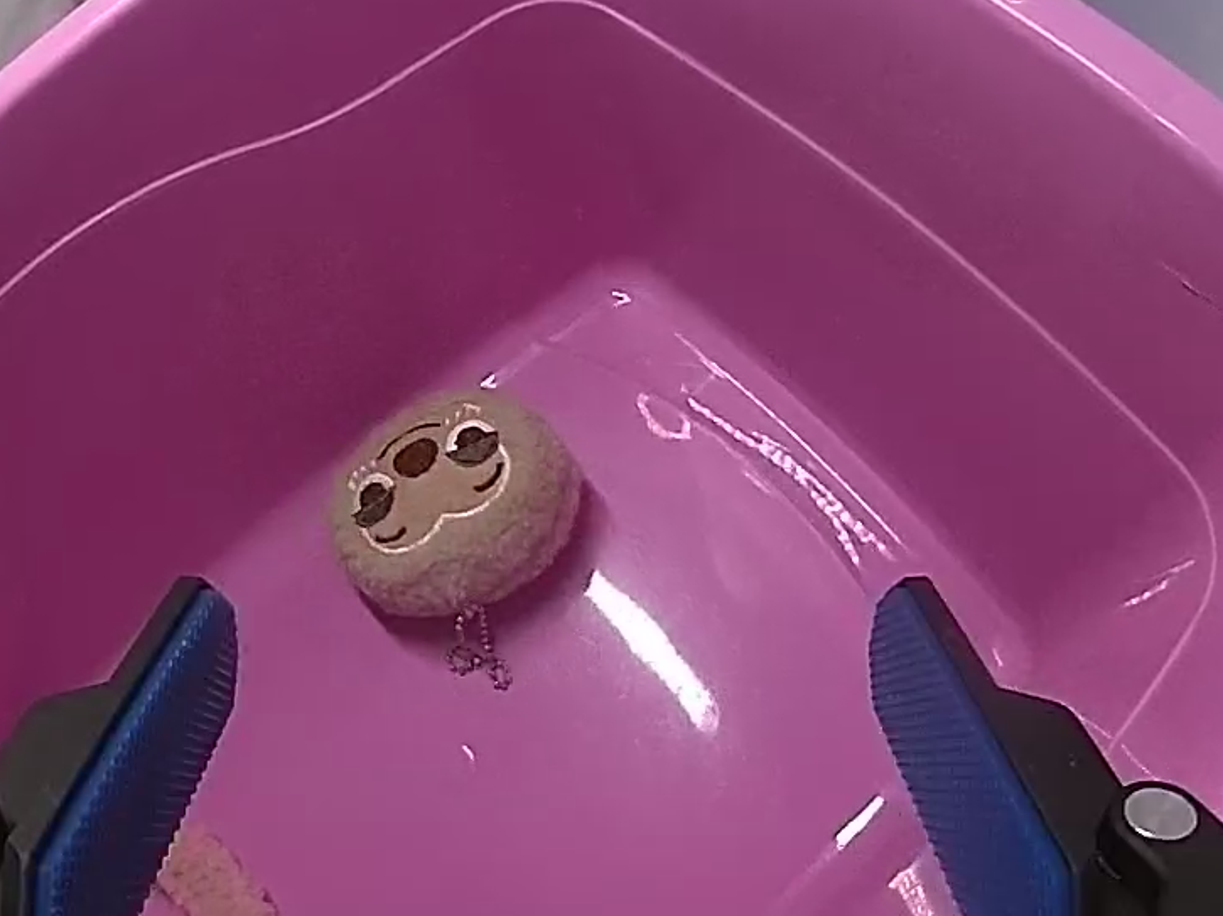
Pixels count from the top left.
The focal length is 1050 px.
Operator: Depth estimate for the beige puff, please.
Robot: roughly 28.6 cm
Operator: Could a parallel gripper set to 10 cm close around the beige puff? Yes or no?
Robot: yes
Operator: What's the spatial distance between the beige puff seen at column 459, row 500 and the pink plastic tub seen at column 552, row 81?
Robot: roughly 11.7 cm
